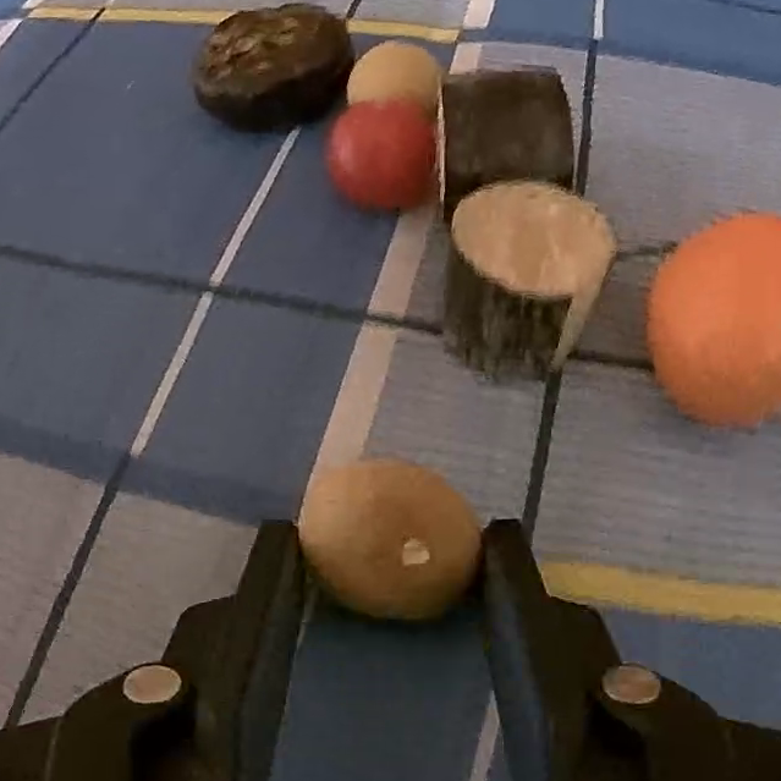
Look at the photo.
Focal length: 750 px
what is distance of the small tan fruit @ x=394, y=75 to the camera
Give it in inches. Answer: around 6.9 in
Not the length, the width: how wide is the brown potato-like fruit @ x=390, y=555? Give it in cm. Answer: around 2.8 cm
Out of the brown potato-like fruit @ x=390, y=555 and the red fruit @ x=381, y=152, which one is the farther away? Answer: the red fruit
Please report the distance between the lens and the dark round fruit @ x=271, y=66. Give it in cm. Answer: around 18.0 cm
